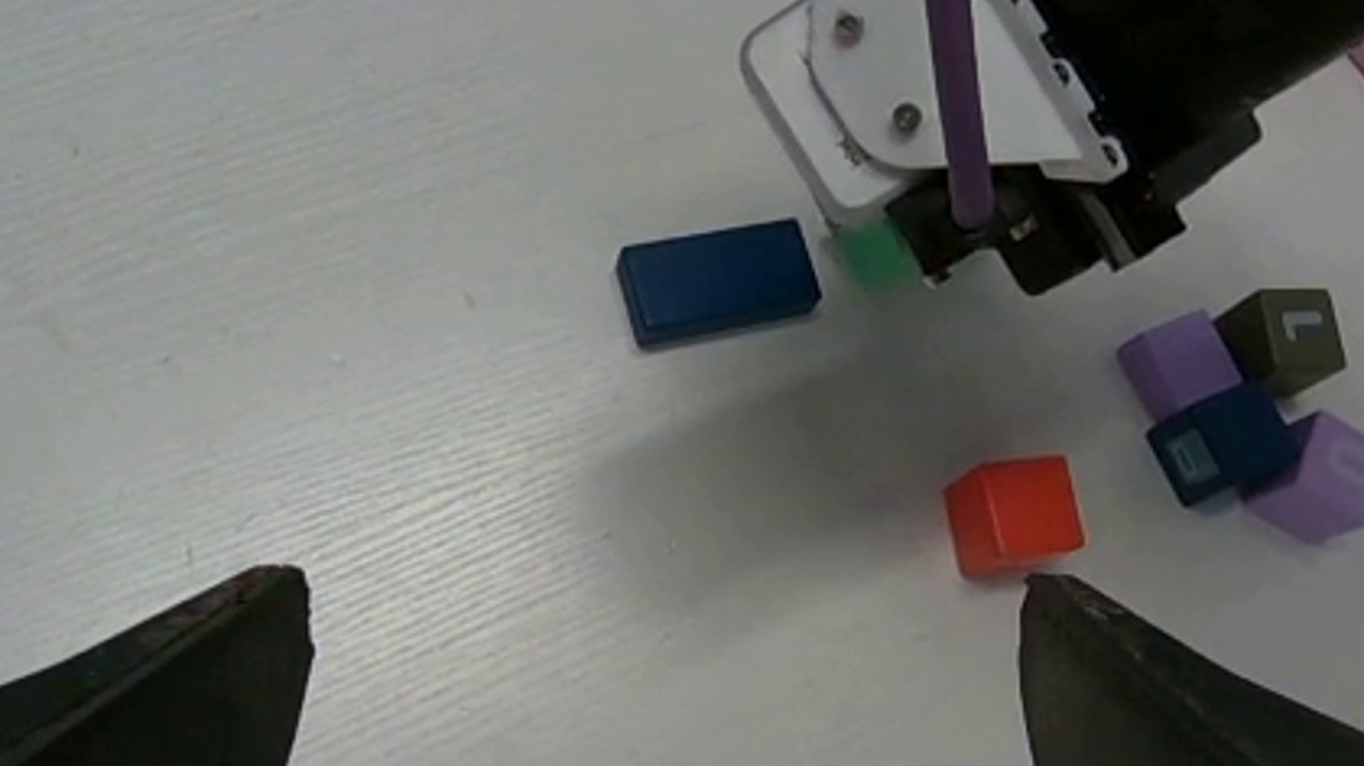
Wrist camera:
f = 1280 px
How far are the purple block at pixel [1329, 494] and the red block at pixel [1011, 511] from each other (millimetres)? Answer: approx. 112 mm
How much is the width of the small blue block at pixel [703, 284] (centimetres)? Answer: approx. 3.1 cm
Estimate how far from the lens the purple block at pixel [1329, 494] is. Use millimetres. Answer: approx. 408 mm
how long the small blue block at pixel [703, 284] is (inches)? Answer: approx. 2.4 in
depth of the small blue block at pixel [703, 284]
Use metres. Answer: approx. 0.399 m
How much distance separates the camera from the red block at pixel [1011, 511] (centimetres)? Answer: approx. 38.3 cm
